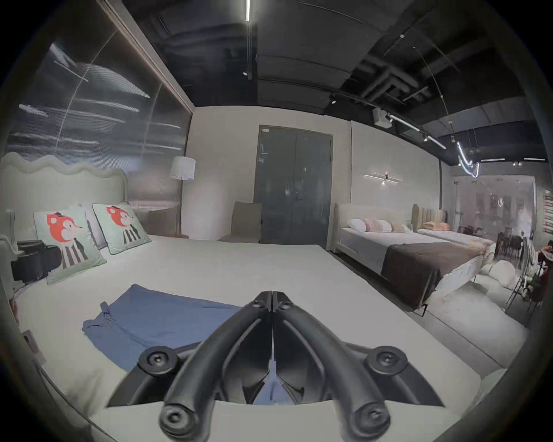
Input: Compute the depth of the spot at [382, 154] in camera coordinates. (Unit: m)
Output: I'd say 3.012 m.
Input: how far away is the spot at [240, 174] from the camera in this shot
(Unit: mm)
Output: Maybe 2782 mm.
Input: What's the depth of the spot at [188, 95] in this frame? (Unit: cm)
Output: The spot at [188, 95] sits about 247.1 cm away.
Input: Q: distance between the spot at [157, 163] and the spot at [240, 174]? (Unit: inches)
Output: ~56.1 in
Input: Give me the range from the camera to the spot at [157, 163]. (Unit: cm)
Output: Estimated at 183.0 cm.
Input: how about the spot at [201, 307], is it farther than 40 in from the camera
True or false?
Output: False.
